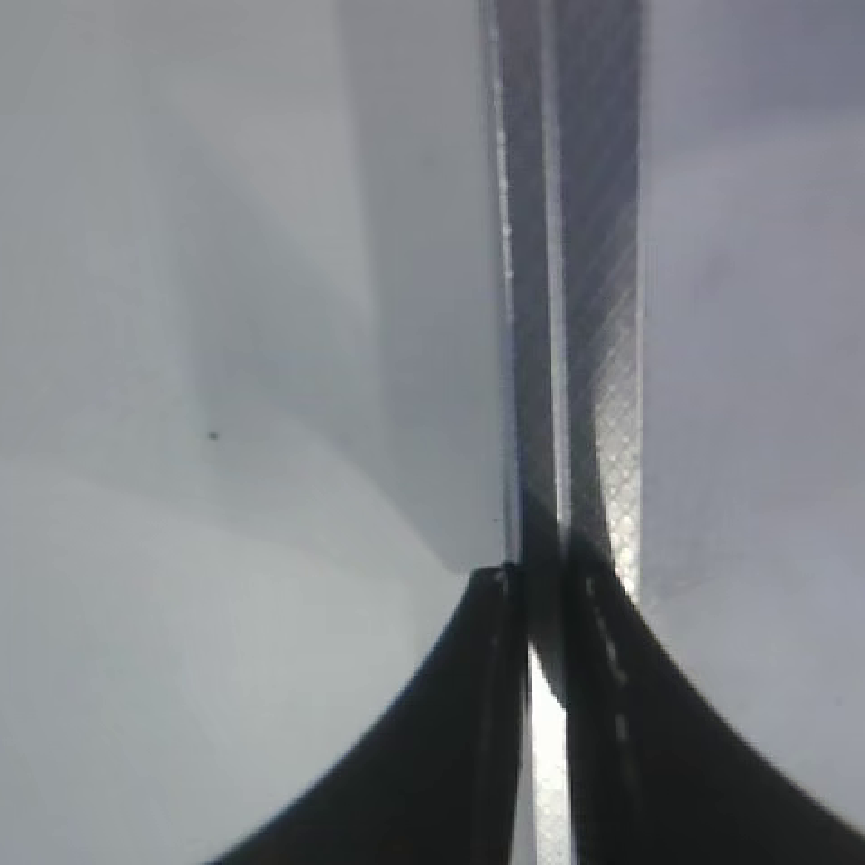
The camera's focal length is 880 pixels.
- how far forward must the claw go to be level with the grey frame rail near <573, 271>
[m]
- 0.021 m along the approach axis.
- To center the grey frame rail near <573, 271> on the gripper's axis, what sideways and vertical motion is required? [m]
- Move 0.003 m to the right and 0.049 m up.
